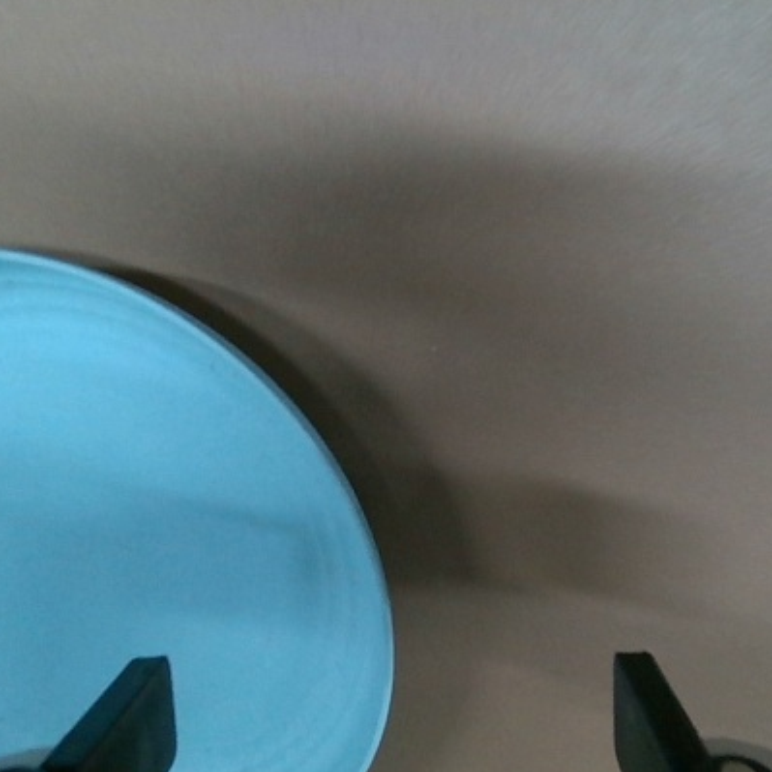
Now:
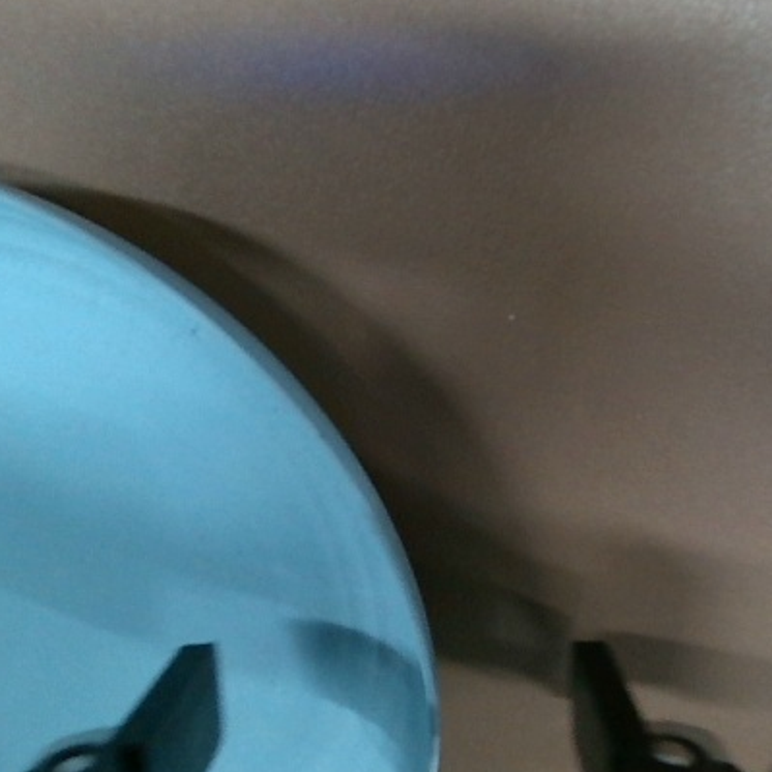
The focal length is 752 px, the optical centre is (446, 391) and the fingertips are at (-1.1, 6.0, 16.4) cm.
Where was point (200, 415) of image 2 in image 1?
[213, 427]
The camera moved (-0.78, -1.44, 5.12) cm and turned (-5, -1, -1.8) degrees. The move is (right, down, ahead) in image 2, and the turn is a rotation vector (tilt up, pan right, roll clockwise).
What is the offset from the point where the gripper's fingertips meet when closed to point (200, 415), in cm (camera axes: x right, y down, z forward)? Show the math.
Same point in image 1: (213, 427)
Lens distortion: small
Without the rotation = (213, 427) rotated by (5, 1, 1.8) degrees = (227, 354)
Disparity in y = 354 - 415 = -61 px
Pixels from centre = 354 - 391 = -37 px
Depth = (focal length × move down - pixels from centre × move ahead) / disparity = (752 × (-1.44) - (-37) × 5.12) / (-61) = (-1082.88 - (-189.44)) / (-61) = -893.44 / (-61) = 14.6 cm
Right of the camera = (x - centre x) × depth / focal length = (200 - 446) × 14.6 / 752 = -4.8 cm
Down from the camera = (y - centre y) × depth / focal length = (415 - 391) × 14.6 / 752 = 0.5 cm
From the fingertips = (right, down, depth) - fingertips = (-4.8, 0.5, 14.6) - (-1.1, 6.0, 16.4) = (-3.7, -5.5, -1.8) cm
Between the fingers? no
